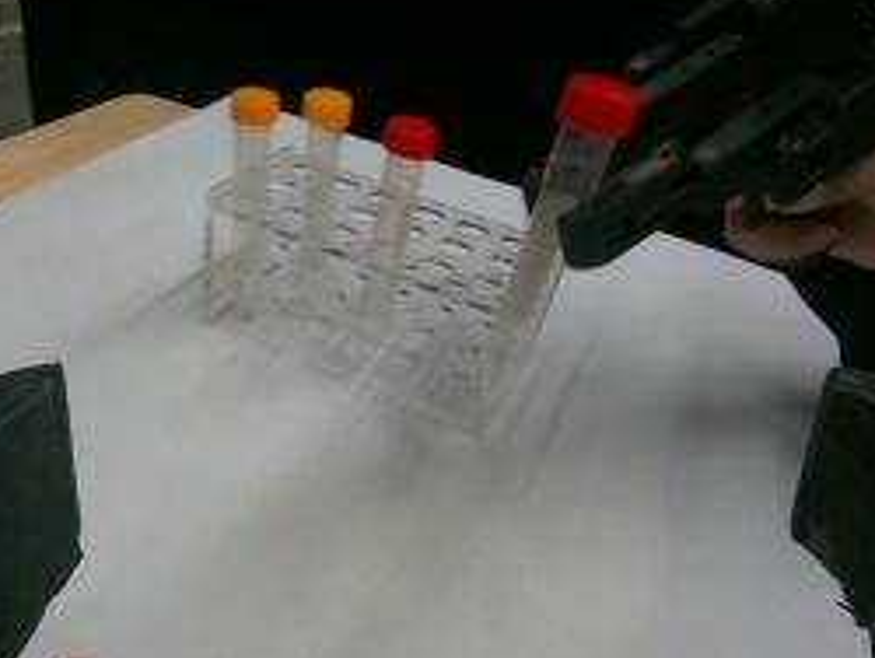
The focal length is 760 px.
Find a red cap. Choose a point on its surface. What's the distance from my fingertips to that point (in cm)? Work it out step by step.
Where the fingertips would meet: pixel (428, 419), depth: about 11.4 cm
Red cap: pixel (596, 110), depth: about 21.1 cm
Forward = object depth - fingertip depth = 21.1 - 11.4 = 9.7 cm
Right of the fingertips: about 5.5 cm
Down from the fingertips: about -7.9 cm
Total distance = sqrt(forward^2 + right^2 + down^2) = sqrt(9.7^2 + 5.5^2 + (-7.9)^2) = 13.7 cm
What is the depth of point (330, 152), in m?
0.353
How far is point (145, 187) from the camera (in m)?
0.507
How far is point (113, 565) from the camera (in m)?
0.275
